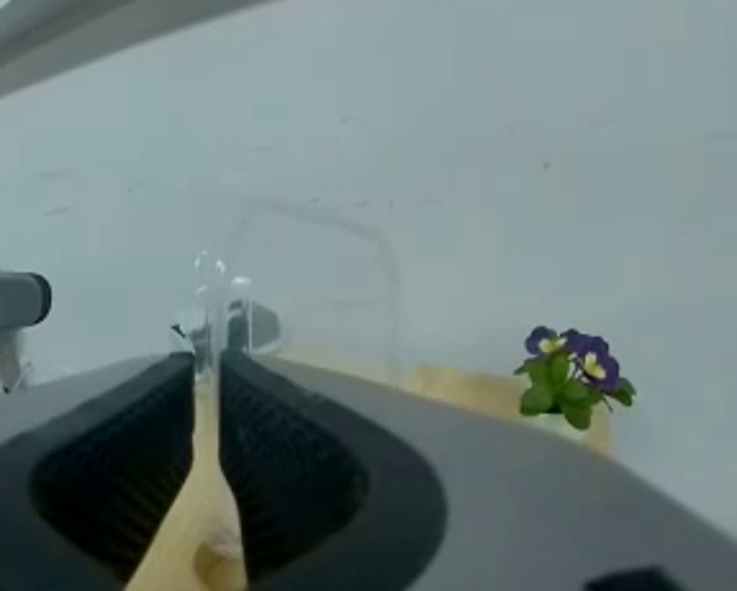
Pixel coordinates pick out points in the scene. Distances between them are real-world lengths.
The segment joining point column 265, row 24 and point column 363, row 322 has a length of 51.7 centimetres.
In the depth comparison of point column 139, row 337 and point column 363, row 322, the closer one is point column 363, row 322.
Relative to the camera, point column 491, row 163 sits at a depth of 54.1 centimetres.
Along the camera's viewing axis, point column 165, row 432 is 9.7 centimetres out.
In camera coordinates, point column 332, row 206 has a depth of 61.6 centimetres.
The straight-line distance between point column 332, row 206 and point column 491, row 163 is 24.3 centimetres.
